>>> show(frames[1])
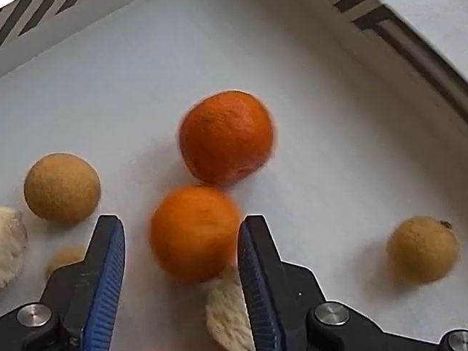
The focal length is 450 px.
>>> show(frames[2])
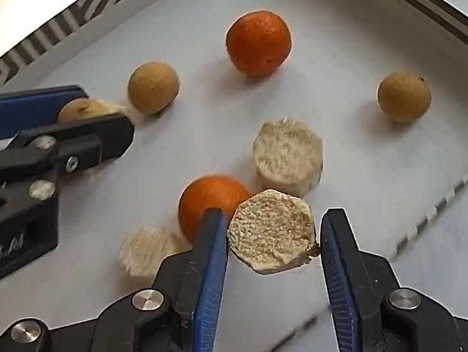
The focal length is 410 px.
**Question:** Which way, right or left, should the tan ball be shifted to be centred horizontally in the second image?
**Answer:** left

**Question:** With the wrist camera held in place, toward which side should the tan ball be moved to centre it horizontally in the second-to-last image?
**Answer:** right

